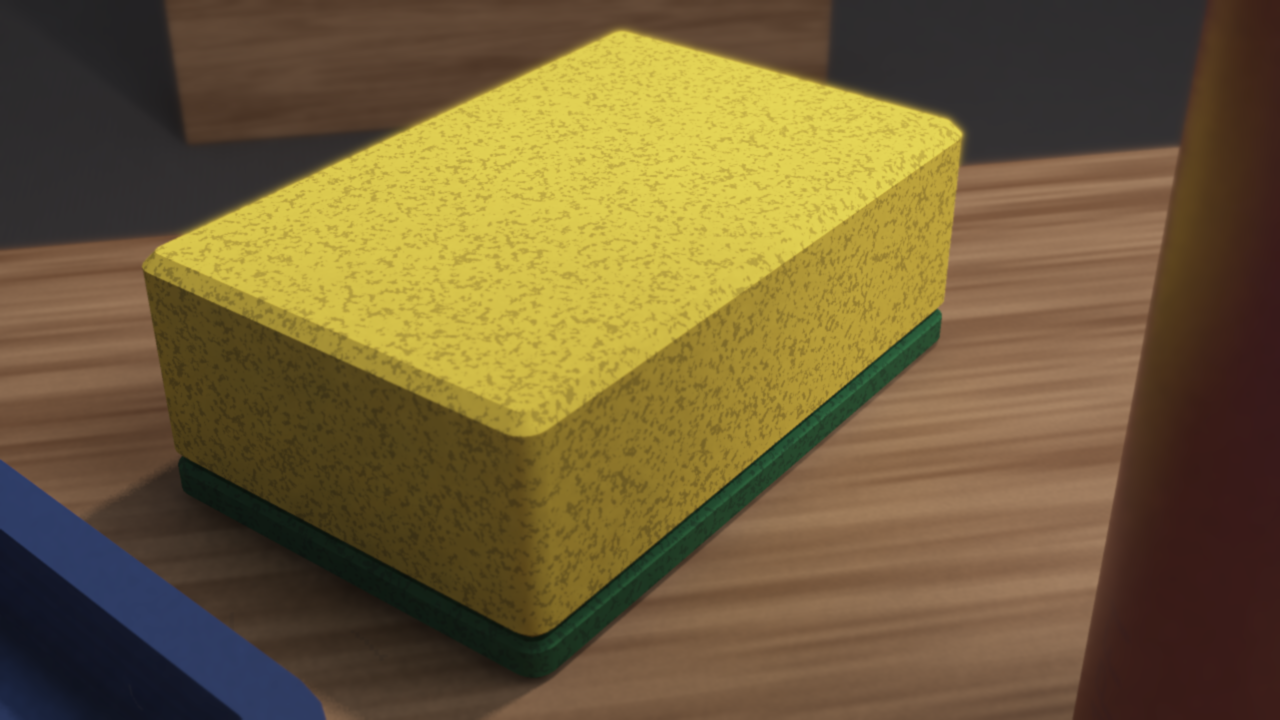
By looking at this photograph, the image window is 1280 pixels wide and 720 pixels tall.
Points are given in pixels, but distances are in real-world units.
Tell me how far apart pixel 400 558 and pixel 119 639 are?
0.124 feet

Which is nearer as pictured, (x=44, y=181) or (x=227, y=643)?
(x=227, y=643)

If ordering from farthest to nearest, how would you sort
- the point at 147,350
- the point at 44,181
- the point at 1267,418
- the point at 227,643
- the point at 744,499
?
the point at 44,181 > the point at 147,350 > the point at 744,499 > the point at 227,643 > the point at 1267,418

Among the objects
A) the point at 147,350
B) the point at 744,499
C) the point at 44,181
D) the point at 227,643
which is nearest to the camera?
the point at 227,643

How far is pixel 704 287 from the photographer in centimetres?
21.3

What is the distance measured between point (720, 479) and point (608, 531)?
2.6 centimetres

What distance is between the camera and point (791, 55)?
82.09 inches

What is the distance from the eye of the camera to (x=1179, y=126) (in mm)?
2045

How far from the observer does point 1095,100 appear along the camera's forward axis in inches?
83.21

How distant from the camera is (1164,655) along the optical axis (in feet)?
0.493

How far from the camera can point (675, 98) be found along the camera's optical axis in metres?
0.266

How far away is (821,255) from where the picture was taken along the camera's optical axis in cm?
23.2

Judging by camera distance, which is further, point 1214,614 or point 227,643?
point 227,643

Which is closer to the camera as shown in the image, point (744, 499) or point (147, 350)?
point (744, 499)

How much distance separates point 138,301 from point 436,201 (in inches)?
3.22

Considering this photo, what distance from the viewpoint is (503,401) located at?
0.626 feet

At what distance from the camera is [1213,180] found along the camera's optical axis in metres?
0.133

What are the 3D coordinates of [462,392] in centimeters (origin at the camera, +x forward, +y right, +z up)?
(19.3, -2.1, -0.4)

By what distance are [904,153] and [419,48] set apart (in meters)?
1.797

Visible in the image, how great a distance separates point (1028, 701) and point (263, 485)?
0.105 meters

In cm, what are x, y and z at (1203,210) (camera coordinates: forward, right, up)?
(13.5, 4.6, 1.2)

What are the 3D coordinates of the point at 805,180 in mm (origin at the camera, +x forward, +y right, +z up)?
(240, 24, 26)

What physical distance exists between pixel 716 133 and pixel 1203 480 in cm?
12.8
